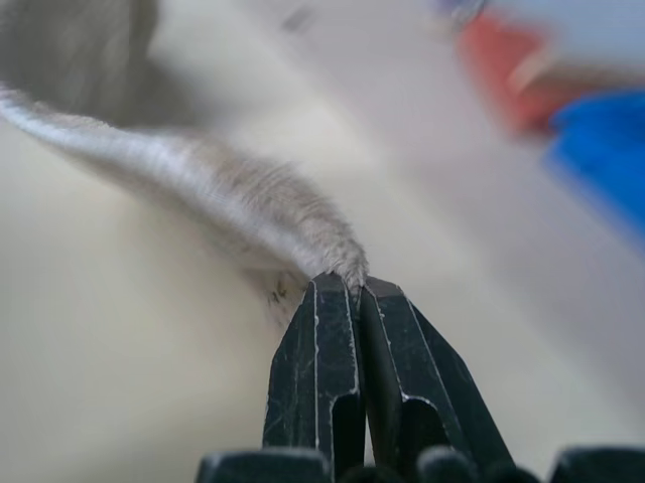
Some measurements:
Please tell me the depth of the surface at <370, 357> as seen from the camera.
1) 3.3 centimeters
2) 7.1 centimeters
2
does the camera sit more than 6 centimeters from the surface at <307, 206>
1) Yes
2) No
1
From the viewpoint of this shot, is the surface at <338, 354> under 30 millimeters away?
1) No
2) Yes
1
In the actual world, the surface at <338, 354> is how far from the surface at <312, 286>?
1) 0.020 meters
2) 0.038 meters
1
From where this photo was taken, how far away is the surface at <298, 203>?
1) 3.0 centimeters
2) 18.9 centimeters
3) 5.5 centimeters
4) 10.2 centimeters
4
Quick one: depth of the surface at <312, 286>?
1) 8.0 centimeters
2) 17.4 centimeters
1
